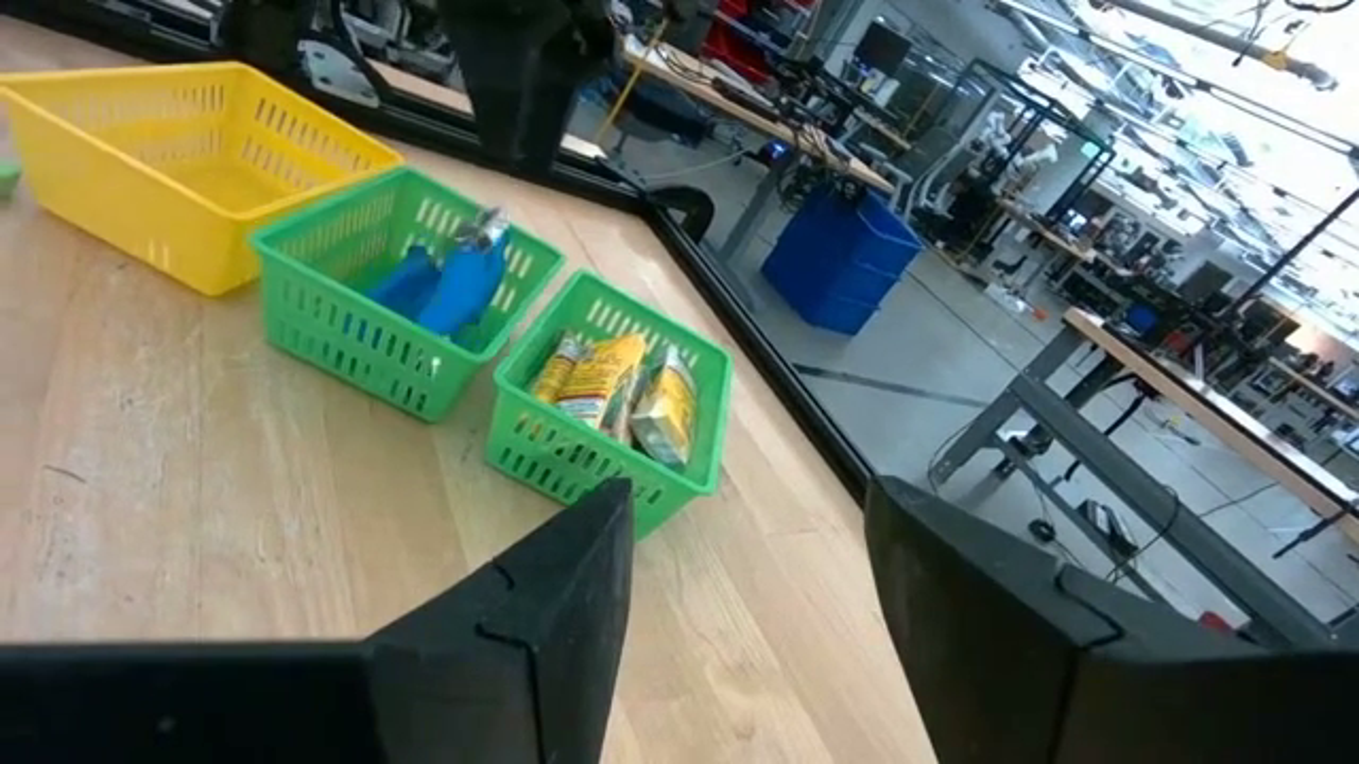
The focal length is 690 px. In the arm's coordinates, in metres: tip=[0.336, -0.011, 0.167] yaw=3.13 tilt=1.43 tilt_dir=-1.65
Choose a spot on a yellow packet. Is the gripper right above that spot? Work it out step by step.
Yellow packet: pixel (667, 406)
Where the gripper would land: below the image
Offset right in the image ≈ 0.035 m
Offset up in the image ≈ 0.227 m
Image right, in the arm's axes = (cos(yaw), sin(yaw)) = (cos(3.13), sin(3.13)) = (-1.000, 0.012)
Image up, in the arm's axes = (-sin(yaw), cos(yaw)) = (-0.012, -1.000)
Move = offset right × image right + offset up × image up = 0.035 × (-1.000, 0.012) + 0.227 × (-0.012, -1.000) = (-0.038, -0.227) m
Target = tip + move = (0.336, -0.011) + (-0.038, -0.227) = (0.298, -0.238) m
Distance to move = √((-0.038)² + (-0.227)²) = 0.230 m
Lined up (within 0.02 m)? 0.230 ≥ 0.02, so no
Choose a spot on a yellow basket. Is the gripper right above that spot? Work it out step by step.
Yellow basket: pixel (173, 151)
Where the gripper would land: below the image
Offset right in the image ≈ -0.263 m
Offset up in the image ≈ 0.306 m
Image right, in the arm's axes = (cos(yaw), sin(yaw)) = (cos(3.13), sin(3.13)) = (-1.000, 0.012)
Image up, in the arm's axes = (-sin(yaw), cos(yaw)) = (-0.012, -1.000)
Move = offset right × image right + offset up × image up = -0.263 × (-1.000, 0.012) + 0.306 × (-0.012, -1.000) = (0.259, -0.309) m
Target = tip + move = (0.336, -0.011) + (0.259, -0.309) = (0.595, -0.320) m
Distance to move = √(0.259² + (-0.309)²) = 0.403 m
Lined up (within 0.02 m)? 0.403 ≥ 0.02, so no
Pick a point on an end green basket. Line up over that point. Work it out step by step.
End green basket: pixel (336, 245)
Where the gripper would land: below the image
Offset right in the image ≈ -0.155 m
Offset up in the image ≈ 0.263 m
Image right, in the arm's axes = (cos(yaw), sin(yaw)) = (cos(3.13), sin(3.13)) = (-1.000, 0.012)
Image up, in the arm's axes = (-sin(yaw), cos(yaw)) = (-0.012, -1.000)
Move = offset right × image right + offset up × image up = -0.155 × (-1.000, 0.012) + 0.263 × (-0.012, -1.000) = (0.152, -0.265) m
Target = tip + move = (0.336, -0.011) + (0.152, -0.265) = (0.488, -0.276) m
Distance to move = √(0.152² + (-0.265)²) = 0.305 m
Lined up before the move (within 0.02 m)? 0.305 ≥ 0.02, so no
